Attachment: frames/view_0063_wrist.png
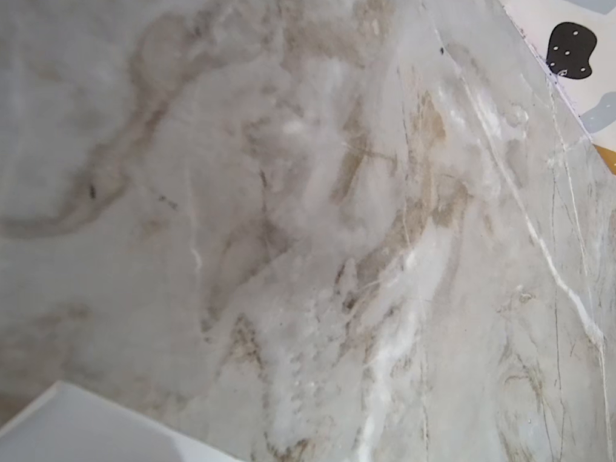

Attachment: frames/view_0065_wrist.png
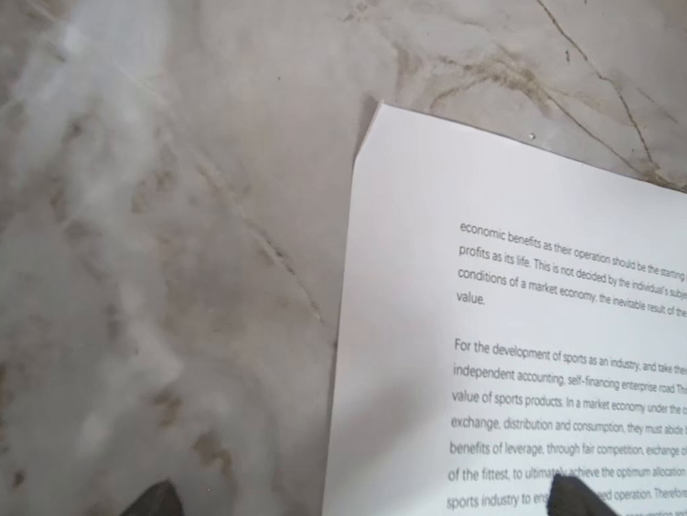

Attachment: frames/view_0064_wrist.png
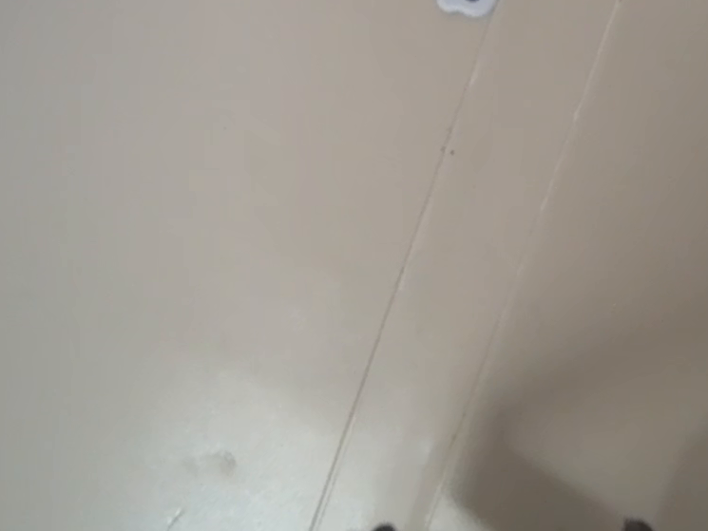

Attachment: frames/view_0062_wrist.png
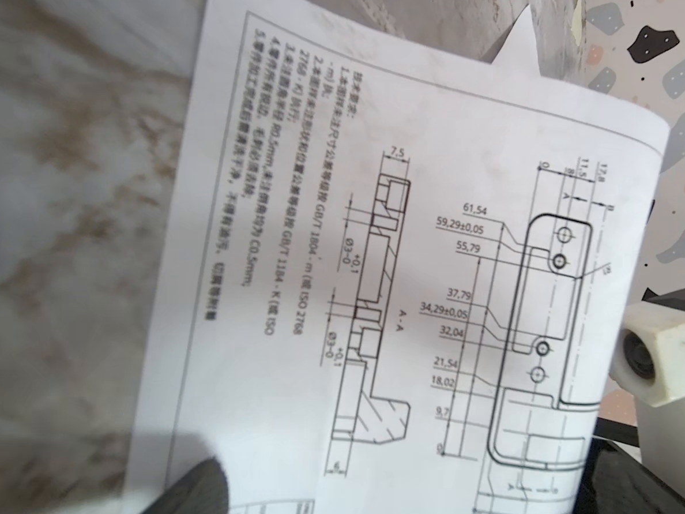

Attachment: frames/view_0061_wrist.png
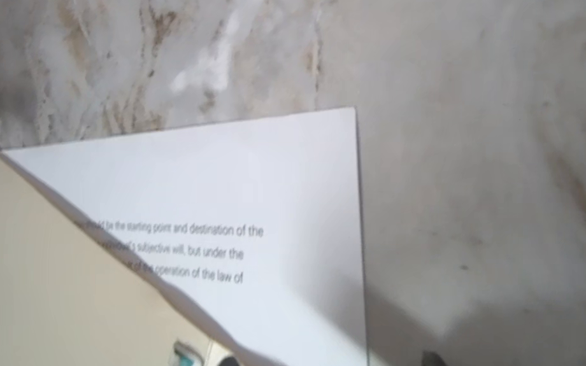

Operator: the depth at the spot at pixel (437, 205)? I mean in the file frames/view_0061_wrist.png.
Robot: I'd say 9.7cm.
